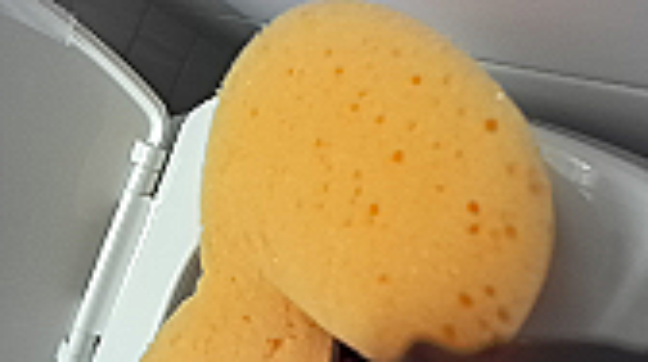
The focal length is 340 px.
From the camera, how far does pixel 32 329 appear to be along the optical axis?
0.914 ft

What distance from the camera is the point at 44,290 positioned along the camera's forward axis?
0.28 metres
